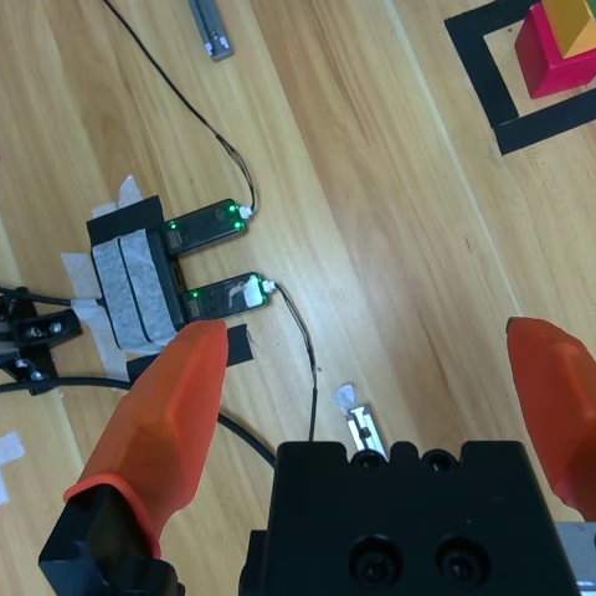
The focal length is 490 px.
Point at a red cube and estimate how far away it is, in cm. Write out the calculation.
Pixel: (549, 73)
Endpoints: (517, 40), (591, 79)
Size in pixels = √((591 - 517)² + (79 - 40)²) = 84 px
Actual size ≈ 5.4 cm
Depth = focal length × actual size / size in pixels = 490 × 5.4 / 84 = 31.5 cm
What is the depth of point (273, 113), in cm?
33.5
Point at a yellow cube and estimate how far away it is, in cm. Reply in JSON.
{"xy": [579, 31], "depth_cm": 25.3}
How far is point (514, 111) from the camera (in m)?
0.32
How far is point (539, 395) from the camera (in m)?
0.12
